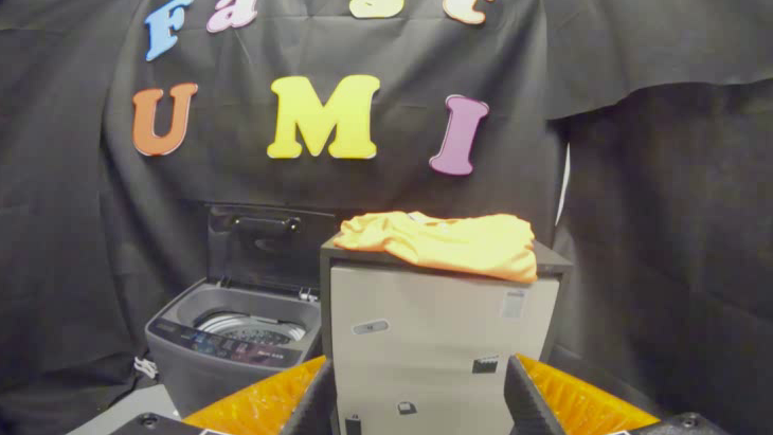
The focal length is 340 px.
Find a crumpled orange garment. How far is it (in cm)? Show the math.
Pixel: (448, 243)
Edge pixels: (343, 223), (536, 252)
Size in pixels = sqrt((536 - 343)^2 + (252 - 223)^2) = 195 px
Real size: about 30.7 cm
Distance = focal length * real size / size in pixels = 340 * 30.7 / 195 = 53.5 cm
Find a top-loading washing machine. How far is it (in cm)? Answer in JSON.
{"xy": [233, 352], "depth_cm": 53.4}
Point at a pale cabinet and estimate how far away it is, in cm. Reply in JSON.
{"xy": [435, 373], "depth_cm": 54.6}
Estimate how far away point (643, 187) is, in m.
0.680
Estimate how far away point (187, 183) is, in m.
1.003
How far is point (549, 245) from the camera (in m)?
1.089
